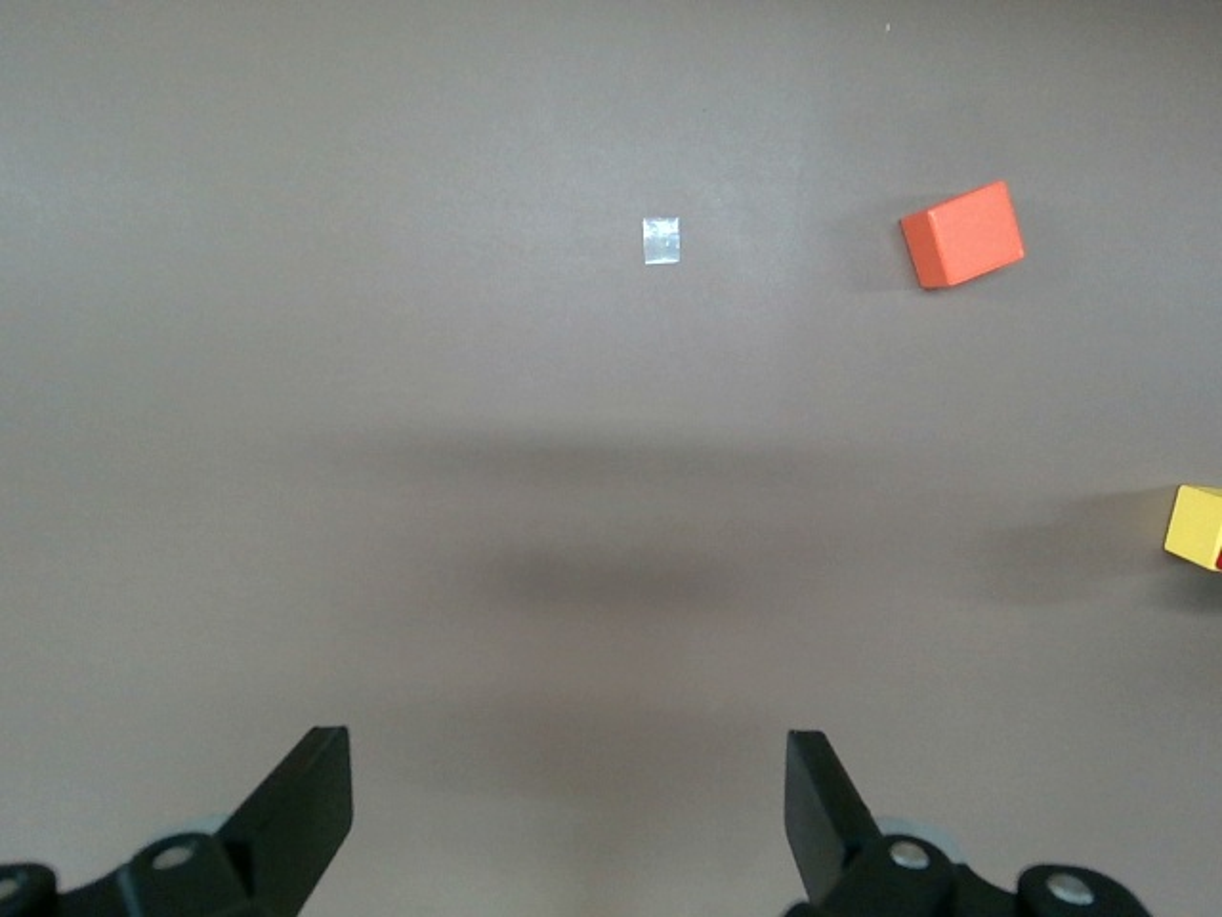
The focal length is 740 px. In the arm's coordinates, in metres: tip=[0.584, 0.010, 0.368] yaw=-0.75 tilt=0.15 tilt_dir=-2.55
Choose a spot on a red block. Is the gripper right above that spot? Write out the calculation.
Red block: at (965, 237)
Where the gripper would land: (619, 434)
Error right in the picture ~ 0.217 m
Error up in the picture ~ 0.128 m
Picture right, in the arm's axes = (cos(yaw), sin(yaw)) = (cos(-0.75), sin(-0.75)) = (0.732, -0.682)
Picture up, in the arm's axes = (-sin(yaw), cos(yaw)) = (0.682, 0.732)
Move = error right * picture right + error up * picture up = 0.217 * (0.732, -0.682) + 0.128 * (0.682, 0.732) = (0.246, -0.054) m
Target = tip + move = (0.584, 0.010) + (0.246, -0.054) = (0.830, -0.044) m
Length of the move = sqrt(0.246**2 + (-0.054)**2) = 0.252 m
Lined up (within 0.02 m)? 0.252 >= 0.02, so no
